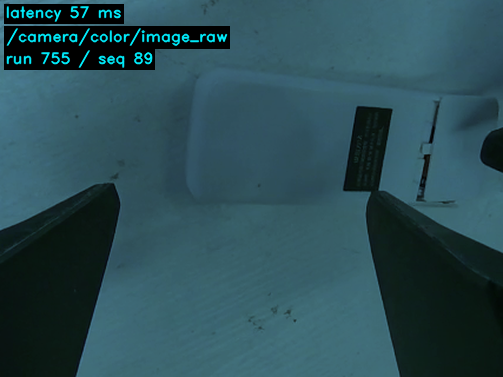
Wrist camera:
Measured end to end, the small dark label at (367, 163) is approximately 36 mm.
